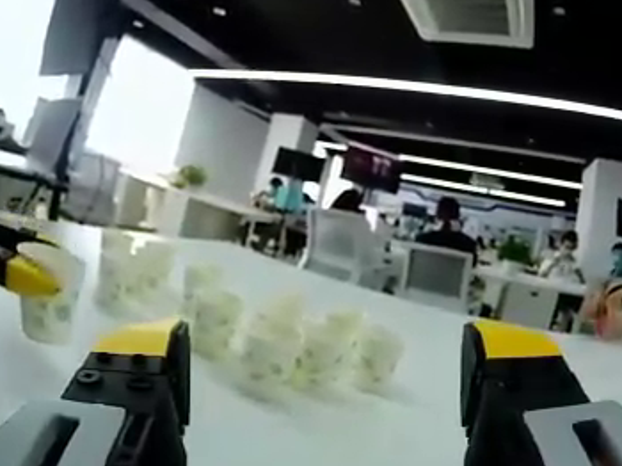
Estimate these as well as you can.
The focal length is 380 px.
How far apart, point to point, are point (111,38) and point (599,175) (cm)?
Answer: Straight line: 761.0 cm.
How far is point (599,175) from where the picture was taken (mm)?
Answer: The camera is 4388 mm from point (599,175).
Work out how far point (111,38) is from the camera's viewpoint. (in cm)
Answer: I'd estimate 440.9 cm.
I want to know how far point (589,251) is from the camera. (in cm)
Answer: It's about 435.0 cm away.
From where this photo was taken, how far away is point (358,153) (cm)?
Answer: About 326.1 cm.
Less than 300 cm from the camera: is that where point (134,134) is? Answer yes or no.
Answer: no
